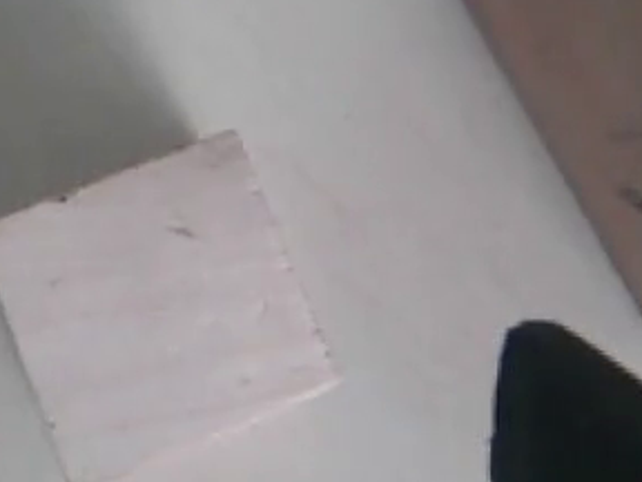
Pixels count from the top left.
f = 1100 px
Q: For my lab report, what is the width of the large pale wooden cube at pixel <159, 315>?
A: around 3.9 cm
